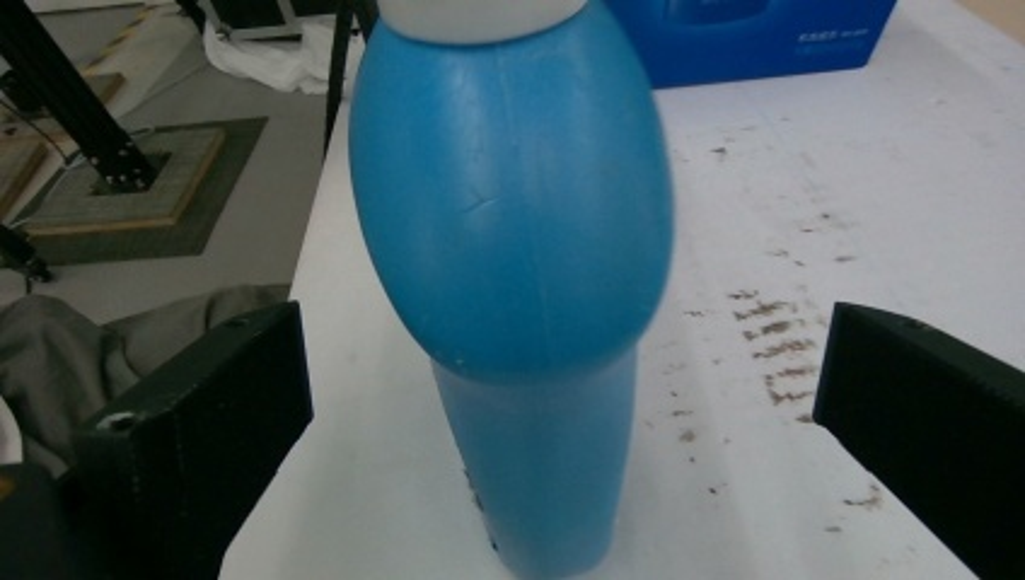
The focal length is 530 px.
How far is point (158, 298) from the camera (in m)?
1.179
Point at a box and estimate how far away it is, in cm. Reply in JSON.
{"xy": [707, 42], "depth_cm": 34.9}
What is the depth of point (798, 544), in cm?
18.2
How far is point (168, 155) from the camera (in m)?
1.492
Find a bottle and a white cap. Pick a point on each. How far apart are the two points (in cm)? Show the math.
Bottle: pixel (511, 170), depth: about 6.9 cm
White cap: pixel (453, 30), depth: about 7.0 cm
Difference in the image plane: about 2.0 cm
Depth difference = 7.0 - 6.9 = 0.1 cm
Straight-line distance = sqrt(difference in the image plane^2 + depth difference^2) = sqrt(2.0^2 + 0.1^2) = 2.0 cm
